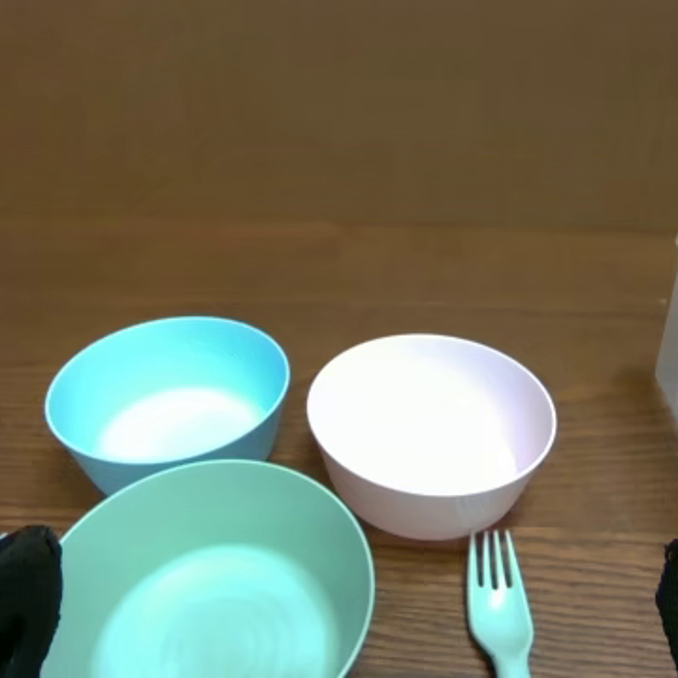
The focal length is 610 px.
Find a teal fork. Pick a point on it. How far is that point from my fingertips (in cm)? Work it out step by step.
Where the fingertips would meet: pixel (359, 557), depth ≈ 9.5 cm
Teal fork: pixel (500, 611), depth ≈ 24.6 cm
Forward = object depth - fingertip depth = 24.6 - 9.5 = 15.1 cm
Right of the fingertips ≈ 5.5 cm
Down from the fingertips ≈ 7.5 cm
Distance = sqrt(forward^2 + right^2 + down^2) = sqrt(15.1^2 + 5.5^2 + 7.5^2) = 17.7 cm
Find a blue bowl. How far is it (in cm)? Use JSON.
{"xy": [164, 398], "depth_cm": 36.0}
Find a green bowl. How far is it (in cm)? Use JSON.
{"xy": [219, 575], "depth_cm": 26.3}
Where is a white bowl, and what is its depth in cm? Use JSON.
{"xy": [432, 413], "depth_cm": 34.5}
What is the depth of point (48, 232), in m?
0.578
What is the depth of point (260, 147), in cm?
56.4
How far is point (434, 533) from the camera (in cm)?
26.8
